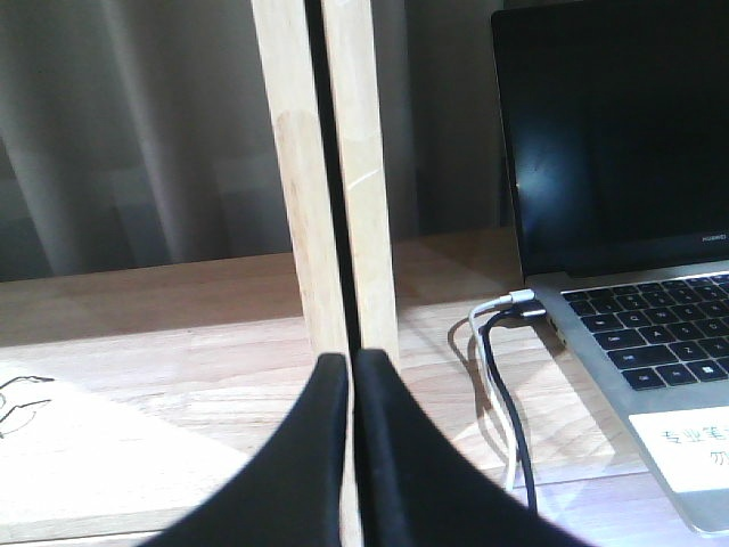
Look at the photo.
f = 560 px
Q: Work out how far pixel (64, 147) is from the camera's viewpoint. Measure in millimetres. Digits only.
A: 592
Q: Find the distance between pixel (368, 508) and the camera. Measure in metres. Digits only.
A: 0.076
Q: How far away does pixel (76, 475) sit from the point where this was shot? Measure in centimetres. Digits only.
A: 32.8
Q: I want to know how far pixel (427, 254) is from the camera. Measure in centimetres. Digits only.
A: 53.4
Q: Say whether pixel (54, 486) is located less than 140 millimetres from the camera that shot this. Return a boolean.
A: false
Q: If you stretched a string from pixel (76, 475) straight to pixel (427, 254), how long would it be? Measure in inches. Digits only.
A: 13.1
